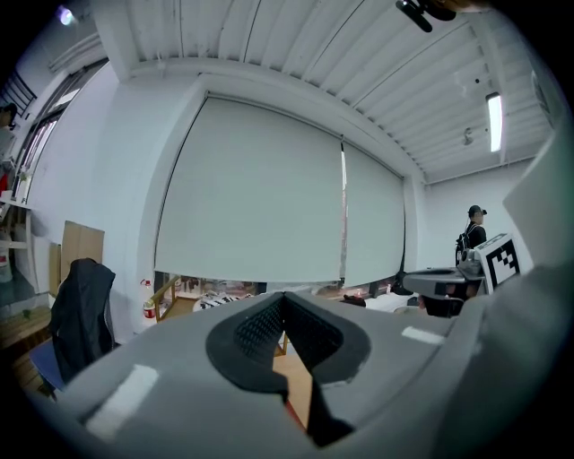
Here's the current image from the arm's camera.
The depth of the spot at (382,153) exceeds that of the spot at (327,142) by 0.9 feet.
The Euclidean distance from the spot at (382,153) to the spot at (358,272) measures 6.2 feet.
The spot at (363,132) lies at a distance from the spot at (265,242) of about 6.3 feet.
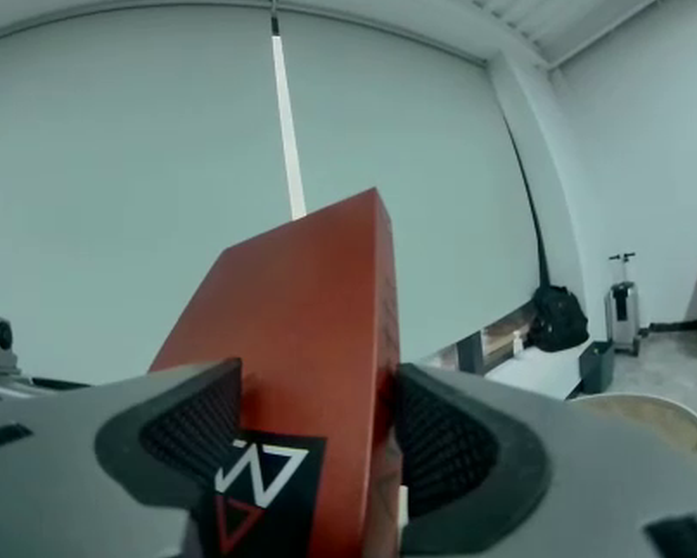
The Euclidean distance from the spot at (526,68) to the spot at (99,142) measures 9.9 feet.
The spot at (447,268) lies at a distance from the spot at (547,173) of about 4.0 feet.
